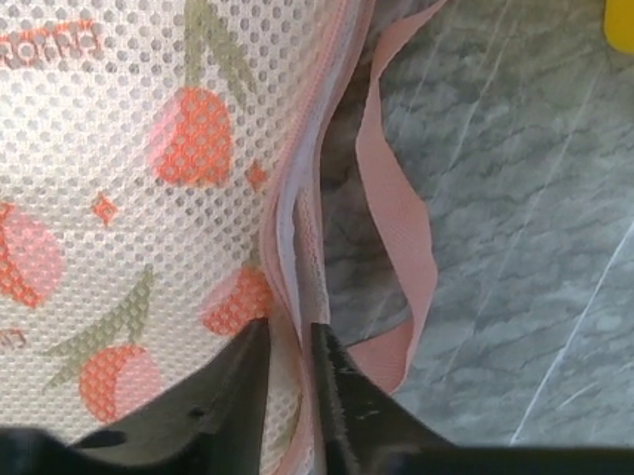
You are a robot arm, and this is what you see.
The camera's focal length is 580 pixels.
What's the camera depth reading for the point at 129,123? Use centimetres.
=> about 12.7 cm
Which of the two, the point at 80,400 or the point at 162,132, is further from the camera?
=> the point at 80,400
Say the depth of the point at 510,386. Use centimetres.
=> about 21.7 cm
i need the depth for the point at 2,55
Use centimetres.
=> about 11.8 cm
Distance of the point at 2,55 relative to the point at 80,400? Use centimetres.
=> about 9.3 cm
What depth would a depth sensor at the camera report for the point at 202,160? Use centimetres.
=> about 13.3 cm
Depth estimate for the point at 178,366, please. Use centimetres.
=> about 15.8 cm
